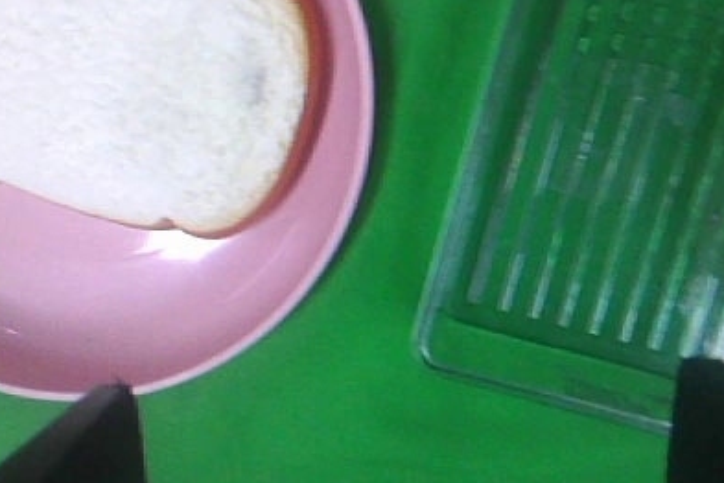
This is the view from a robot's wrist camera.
Prompt: How deep is the plate at pixel (23, 295) relative to the fingertips, in the gripper's pointing direction? Answer in a sentence.
Response: I'd say 21.6cm.

Prompt: How deep is the bread at pixel (116, 74) relative to the fingertips, in the gripper's pointing direction? Answer in a sentence.
Response: I'd say 21.1cm.

Prompt: Is it a move to the right to line the TCP up with the plate at pixel (23, 295)?
Response: nope

Prompt: How big is the sideways gap from the hand to the bread at pixel (116, 74), and which way? Tell me briefly.
Response: 8.9cm left, roughly.

